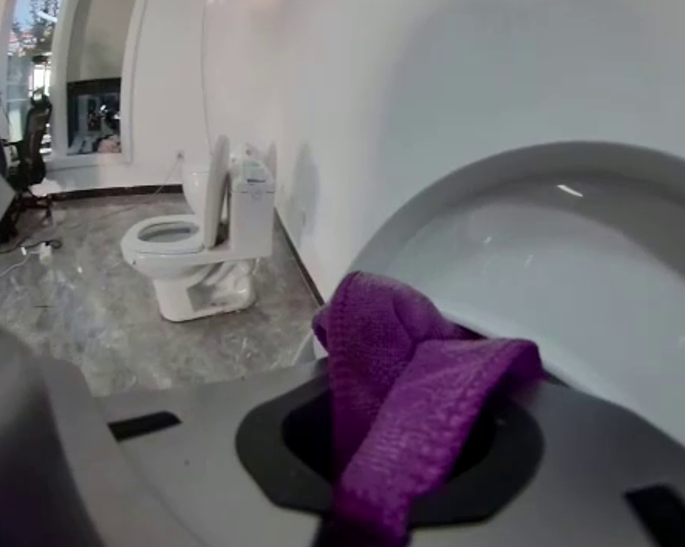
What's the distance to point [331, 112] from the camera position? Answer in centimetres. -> 95.4 cm
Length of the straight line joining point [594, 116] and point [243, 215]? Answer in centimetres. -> 108.4 cm
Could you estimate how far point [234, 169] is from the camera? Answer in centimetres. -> 89.7 cm
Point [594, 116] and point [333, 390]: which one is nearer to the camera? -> Point [333, 390]
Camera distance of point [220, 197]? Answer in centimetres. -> 88.0 cm
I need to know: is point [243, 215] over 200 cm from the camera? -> No
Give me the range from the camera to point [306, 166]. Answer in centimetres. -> 131.1 cm
